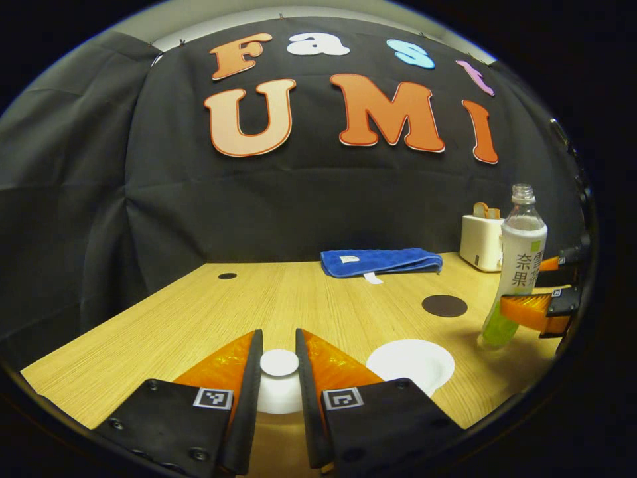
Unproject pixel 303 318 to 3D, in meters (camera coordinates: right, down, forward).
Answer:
(-0.023, 0.164, 0.363)

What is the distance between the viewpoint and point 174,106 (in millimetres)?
495

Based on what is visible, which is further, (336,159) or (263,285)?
(336,159)

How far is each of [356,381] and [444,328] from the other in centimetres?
29.5

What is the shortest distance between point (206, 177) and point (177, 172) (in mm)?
116

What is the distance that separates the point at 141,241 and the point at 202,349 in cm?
61.3

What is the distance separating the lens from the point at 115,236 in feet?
1.500

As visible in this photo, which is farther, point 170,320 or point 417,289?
point 417,289

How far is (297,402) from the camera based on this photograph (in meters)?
0.072

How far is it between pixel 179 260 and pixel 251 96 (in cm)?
72.5

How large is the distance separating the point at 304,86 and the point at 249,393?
31.89 inches

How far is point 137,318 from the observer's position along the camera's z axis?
26.6 centimetres

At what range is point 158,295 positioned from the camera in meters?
0.394

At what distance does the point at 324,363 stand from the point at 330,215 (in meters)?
0.597

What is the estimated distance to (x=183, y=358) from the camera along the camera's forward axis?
20.2 cm

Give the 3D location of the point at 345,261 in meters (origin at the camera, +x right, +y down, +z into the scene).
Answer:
(0.081, 0.076, 0.621)

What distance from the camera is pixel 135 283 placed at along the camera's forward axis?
0.544 metres

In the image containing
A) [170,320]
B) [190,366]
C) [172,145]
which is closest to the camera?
[190,366]

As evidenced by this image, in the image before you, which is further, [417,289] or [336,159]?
[336,159]

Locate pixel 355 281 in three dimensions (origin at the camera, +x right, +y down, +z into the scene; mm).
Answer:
(102, 126, 546)

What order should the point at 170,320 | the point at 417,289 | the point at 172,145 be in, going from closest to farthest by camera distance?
the point at 170,320 → the point at 417,289 → the point at 172,145

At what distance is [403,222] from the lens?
667 millimetres

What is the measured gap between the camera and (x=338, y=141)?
59.9cm
